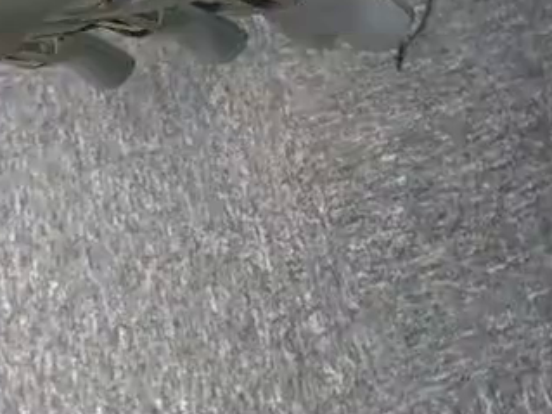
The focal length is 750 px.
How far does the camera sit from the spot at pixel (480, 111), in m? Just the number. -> 0.717
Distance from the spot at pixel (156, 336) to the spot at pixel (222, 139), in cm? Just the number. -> 21.1
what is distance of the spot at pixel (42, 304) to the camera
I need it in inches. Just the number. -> 28.8
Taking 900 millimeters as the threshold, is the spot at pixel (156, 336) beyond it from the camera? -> no
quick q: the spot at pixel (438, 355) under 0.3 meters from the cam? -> no
